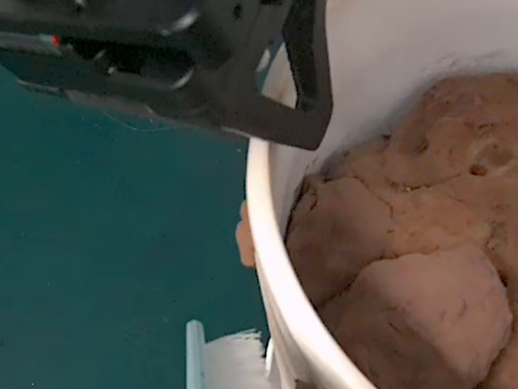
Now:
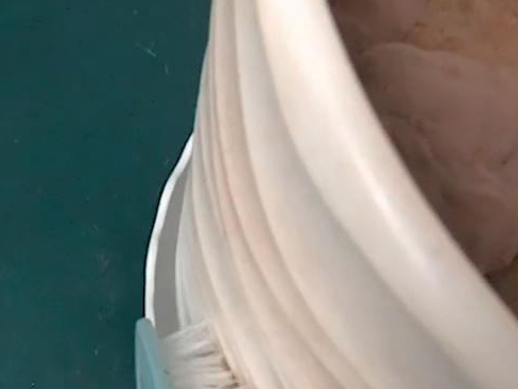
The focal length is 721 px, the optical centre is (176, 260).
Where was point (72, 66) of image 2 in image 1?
[202, 256]
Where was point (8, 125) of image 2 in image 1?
[161, 308]
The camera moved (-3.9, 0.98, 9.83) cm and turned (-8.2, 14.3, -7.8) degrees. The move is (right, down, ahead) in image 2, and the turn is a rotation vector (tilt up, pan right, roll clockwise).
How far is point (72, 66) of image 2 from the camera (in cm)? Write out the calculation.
Match in image 1: (202, 256)
Lens distortion: small, but non-square pixels can throw off triangulation
Depth by eye ≈ 30.0 cm
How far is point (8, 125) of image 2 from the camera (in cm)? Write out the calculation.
Match in image 1: (161, 308)
Lens distortion: small, but non-square pixels can throw off triangulation
Depth by eye ≈ 28.5 cm
